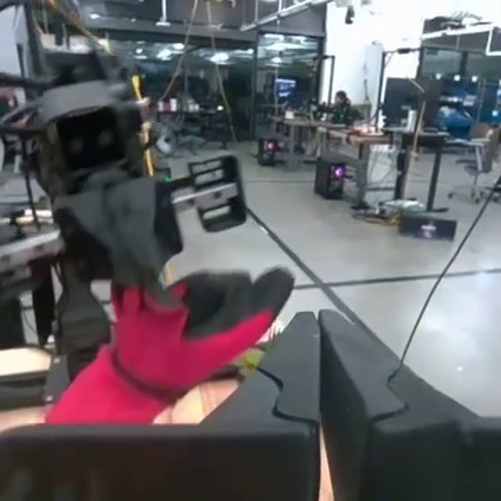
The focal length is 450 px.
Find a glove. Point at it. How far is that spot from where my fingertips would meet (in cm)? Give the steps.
Where the fingertips would meet: pixel (316, 329), depth ≈ 10.9 cm
Glove: pixel (180, 340), depth ≈ 25.9 cm
Forward = object depth - fingertip depth = 25.9 - 10.9 = 15.0 cm
Right of the fingertips ≈ -6.4 cm
Down from the fingertips ≈ 3.2 cm
Distance = sqrt(forward^2 + right^2 + down^2) = sqrt(15.0^2 + (-6.4)^2 + 3.2^2) = 16.6 cm
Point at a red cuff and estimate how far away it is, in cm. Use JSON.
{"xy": [102, 401], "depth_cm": 27.7}
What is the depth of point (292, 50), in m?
6.197
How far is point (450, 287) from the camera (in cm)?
345.0
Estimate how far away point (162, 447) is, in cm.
3.4
